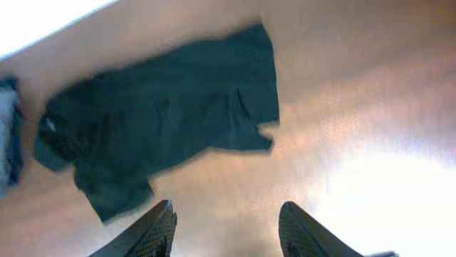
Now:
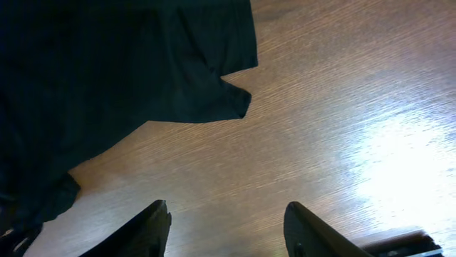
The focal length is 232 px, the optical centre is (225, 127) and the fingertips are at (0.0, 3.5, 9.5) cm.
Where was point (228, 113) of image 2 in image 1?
[259, 146]
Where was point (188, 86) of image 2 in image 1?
[237, 128]
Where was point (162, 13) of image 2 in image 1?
[228, 91]
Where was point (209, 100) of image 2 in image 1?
[248, 137]
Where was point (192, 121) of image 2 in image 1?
[237, 148]
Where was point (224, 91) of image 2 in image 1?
[258, 132]
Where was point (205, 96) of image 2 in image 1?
[246, 134]
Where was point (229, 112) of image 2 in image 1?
[260, 146]
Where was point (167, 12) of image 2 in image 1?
[231, 91]
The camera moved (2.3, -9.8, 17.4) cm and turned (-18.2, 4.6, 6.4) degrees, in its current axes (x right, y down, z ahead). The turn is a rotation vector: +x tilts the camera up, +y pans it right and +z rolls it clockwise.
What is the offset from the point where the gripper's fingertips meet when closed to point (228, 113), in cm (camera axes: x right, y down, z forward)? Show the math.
Match in image 1: (259, 146)
Lens distortion: small
Without the rotation = (259, 146) rotated by (18.2, -4.6, -6.4) degrees = (238, 69)
Disparity in y = 69 - 113 = -44 px
Pixels from centre = 69 - 127 = -58 px
Depth = (focal length × move down - pixels from centre × move ahead) / disparity = (232 × (-9.8) - (-58) × 17.4) / (-44) = (-2273.6 - (-1009.2)) / (-44) = -1264.4 / (-44) = 28.7 cm
Right of the camera = (x - centre x) × depth / focal length = (228 - 225) × 28.7 / 232 = 0.4 cm
Down from the camera = (y - centre y) × depth / focal length = (113 - 127) × 28.7 / 232 = -1.7 cm
From the fingertips = (right, down, depth) - fingertips = (0.4, -1.7, 28.7) - (0.0, 3.5, 9.5) = (0.4, -5.2, 19.2) cm
If I closed now, would that point be between the fingertips? no
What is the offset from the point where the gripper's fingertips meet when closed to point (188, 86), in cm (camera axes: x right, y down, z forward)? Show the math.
Match in image 1: (237, 128)
Lens distortion: small
Without the rotation = (237, 128) rotated by (18.2, -4.6, -6.4) degrees = (214, 52)
Disparity in y = 52 - 86 = -34 px
Pixels from centre = 52 - 127 = -75 px
Depth = (focal length × move down - pixels from centre × move ahead) / disparity = (232 × (-9.8) - (-75) × 17.4) / (-34) = (-2273.6 - (-1305)) / (-34) = -968.6 / (-34) = 28.5 cm
Right of the camera = (x - centre x) × depth / focal length = (188 - 225) × 28.5 / 232 = -4.5 cm
Down from the camera = (y - centre y) × depth / focal length = (86 - 127) × 28.5 / 232 = -5.0 cm
From the fingertips = (right, down, depth) - fingertips = (-4.5, -5.0, 28.5) - (0.0, 3.5, 9.5) = (-4.5, -8.5, 19.0) cm
If I closed now, would that point be between the fingertips? no
